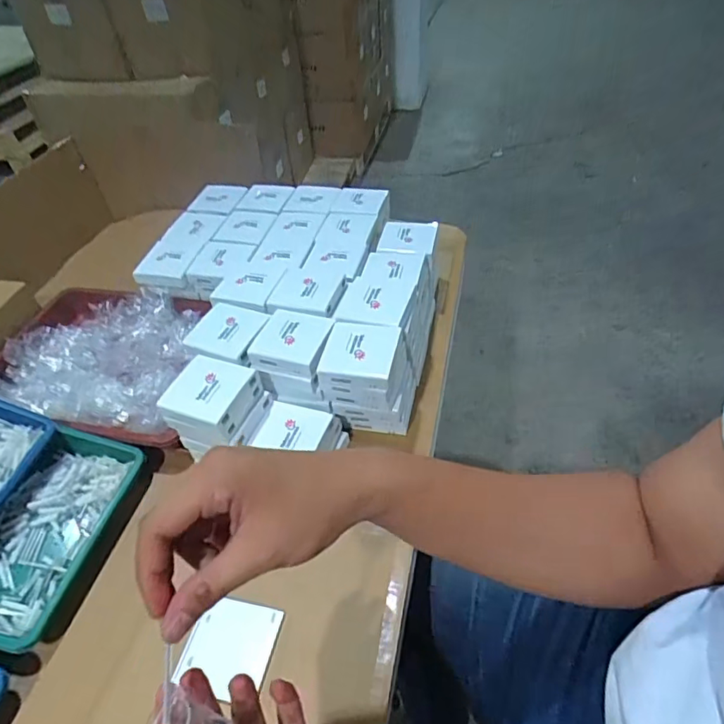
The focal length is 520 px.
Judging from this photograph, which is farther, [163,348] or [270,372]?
[163,348]

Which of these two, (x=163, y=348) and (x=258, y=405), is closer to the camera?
(x=258, y=405)

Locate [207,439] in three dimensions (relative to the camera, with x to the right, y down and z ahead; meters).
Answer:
(-0.180, 0.090, 0.605)

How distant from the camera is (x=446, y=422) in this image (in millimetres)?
1506

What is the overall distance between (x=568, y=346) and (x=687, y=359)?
453 mm

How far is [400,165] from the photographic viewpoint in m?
2.773

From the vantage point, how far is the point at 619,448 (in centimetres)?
151.2

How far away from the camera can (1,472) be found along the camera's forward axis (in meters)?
0.609

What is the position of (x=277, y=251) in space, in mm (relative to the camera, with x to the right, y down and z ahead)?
(-130, -170, 795)

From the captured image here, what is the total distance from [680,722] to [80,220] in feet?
3.915

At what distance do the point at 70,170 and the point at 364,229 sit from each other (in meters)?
0.596

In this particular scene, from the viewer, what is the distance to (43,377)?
724mm

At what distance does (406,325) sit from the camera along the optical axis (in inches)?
26.81

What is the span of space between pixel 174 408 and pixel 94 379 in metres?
0.228

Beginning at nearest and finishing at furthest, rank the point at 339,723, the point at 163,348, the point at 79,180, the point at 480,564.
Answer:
the point at 480,564
the point at 339,723
the point at 163,348
the point at 79,180

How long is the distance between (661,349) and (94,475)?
1.861 m

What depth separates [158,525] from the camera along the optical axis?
0.905 ft

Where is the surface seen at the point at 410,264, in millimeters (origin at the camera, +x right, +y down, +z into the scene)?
(71, -141, 751)

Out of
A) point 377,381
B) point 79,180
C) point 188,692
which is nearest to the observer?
point 188,692

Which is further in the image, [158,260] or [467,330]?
[467,330]

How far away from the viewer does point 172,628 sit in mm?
276

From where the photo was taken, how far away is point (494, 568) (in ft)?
1.189

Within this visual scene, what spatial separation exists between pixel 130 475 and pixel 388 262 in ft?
1.456
